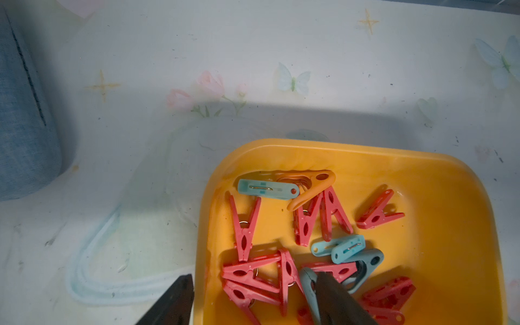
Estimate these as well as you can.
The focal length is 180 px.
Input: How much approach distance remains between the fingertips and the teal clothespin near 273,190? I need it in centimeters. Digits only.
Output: 8.1
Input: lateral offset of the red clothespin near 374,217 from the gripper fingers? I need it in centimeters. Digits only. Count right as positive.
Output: 13.2
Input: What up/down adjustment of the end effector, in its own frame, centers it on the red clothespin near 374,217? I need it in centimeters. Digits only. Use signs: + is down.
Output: 4.2
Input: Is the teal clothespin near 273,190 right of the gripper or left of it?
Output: right
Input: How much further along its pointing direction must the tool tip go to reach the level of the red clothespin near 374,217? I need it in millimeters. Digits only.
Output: 95
